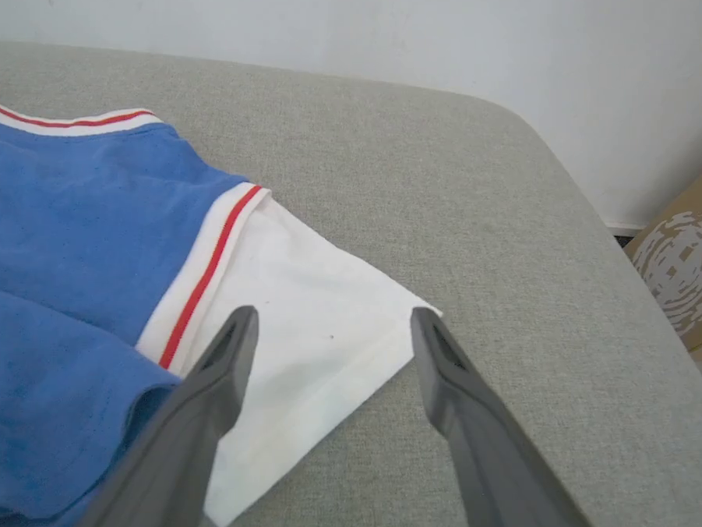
does the camera sit more than 11 centimeters from the spot at pixel x=344, y=259

yep

Find the distance between the spot at pixel x=563, y=14 and the camera. I need it in cm. Answer in a sentence.

It's roughly 50.6 centimeters from the lens.

Depth-wise, which is further back, the spot at pixel x=619, y=464 or the spot at pixel x=405, y=15? Tell me briefly.

Looks like the spot at pixel x=405, y=15.

